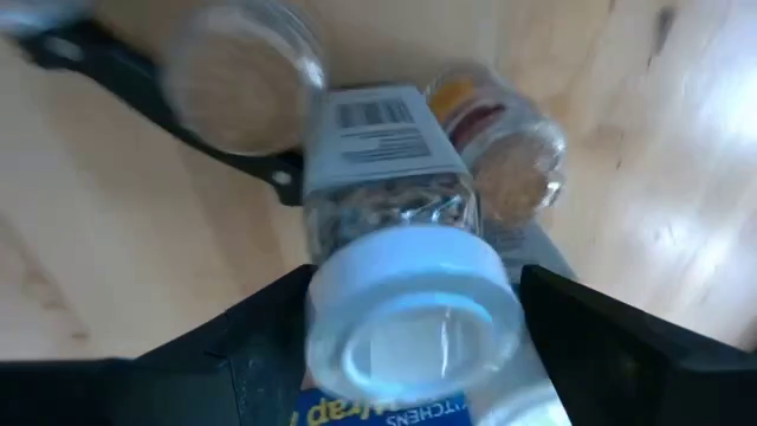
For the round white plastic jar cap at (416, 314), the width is 4.3 centimetres.
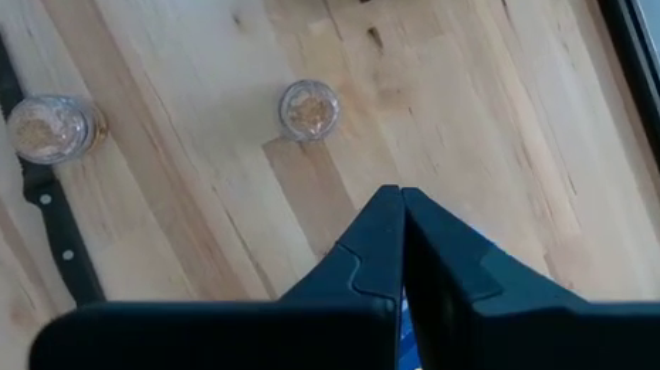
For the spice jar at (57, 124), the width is 3.8 centimetres.
